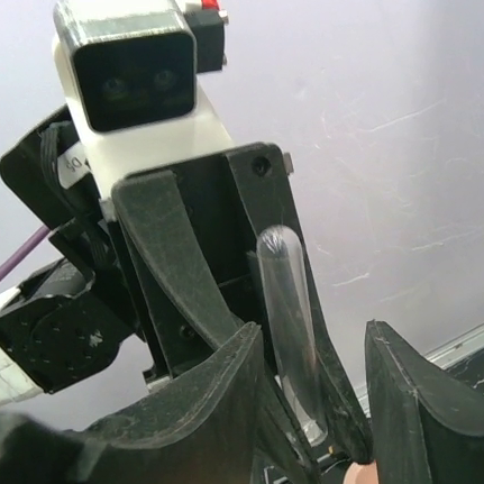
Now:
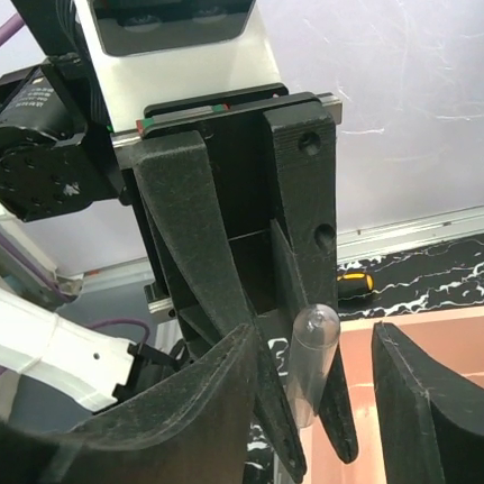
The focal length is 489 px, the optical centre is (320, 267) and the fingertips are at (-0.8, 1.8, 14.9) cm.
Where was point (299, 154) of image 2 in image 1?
[255, 176]
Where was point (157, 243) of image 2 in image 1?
[140, 275]
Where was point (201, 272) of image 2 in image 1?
[181, 281]
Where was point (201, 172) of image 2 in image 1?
[171, 194]
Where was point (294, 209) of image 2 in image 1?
[259, 218]
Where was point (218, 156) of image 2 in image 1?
[190, 199]
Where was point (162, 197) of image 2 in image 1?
[138, 218]
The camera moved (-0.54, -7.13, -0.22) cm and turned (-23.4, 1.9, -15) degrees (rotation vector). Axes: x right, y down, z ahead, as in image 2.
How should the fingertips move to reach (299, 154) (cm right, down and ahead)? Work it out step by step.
Match in image 1: (255, 176)
Lens distortion: small
With the camera's turn undone = (255, 176) rotated by (23.4, -1.9, 15) degrees = (285, -81)
Parallax in y = -81 - 154 = -235 px
Pixels from centre = -81 - 267 = -348 px
Depth = (focal length · move down - pixels from centre · move ahead) / parallax = (489 · (-7.13) - (-348) · (-0.22)) / (-235) = (-3486.57 - 76.56) / (-235) = -3563.13 / (-235) = 15.2 cm
Right of the camera = (x - centre x) · depth / focal length = (299 - 320) · 15.2 / 489 = -0.7 cm
Down from the camera = (y - centre y) · depth / focal length = (154 - 267) · 15.2 / 489 = -3.5 cm
Offset = (right, down, depth) - fingertips = (-0.7, -3.5, 15.2) - (-0.8, 1.8, 14.9) = (0.1, -5.3, 0.3) cm
Would the fingertips close on that exact spot? no
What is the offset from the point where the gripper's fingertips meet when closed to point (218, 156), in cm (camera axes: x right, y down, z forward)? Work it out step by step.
Match in image 1: (190, 199)
Lens distortion: small
With the camera's turn undone = (190, 199) rotated by (23.4, -1.9, 15) degrees = (204, -73)
Parallax in y = -73 - 156 = -229 px
Pixels from centre = -73 - 267 = -340 px
Depth = (focal length · move down - pixels from centre · move ahead) / parallax = (489 · (-7.13) - (-340) · (-0.22)) / (-229) = (-3486.57 - 74.8) / (-229) = -3561.37 / (-229) = 15.6 cm
Right of the camera = (x - centre x) · depth / focal length = (218 - 320) · 15.6 / 489 = -3.3 cm
Down from the camera = (y - centre y) · depth / focal length = (156 - 267) · 15.6 / 489 = -3.5 cm
Offset = (right, down, depth) - fingertips = (-3.3, -3.5, 15.6) - (-0.8, 1.8, 14.9) = (-2.5, -5.3, 0.7) cm
Would the fingertips close on that exact spot? no
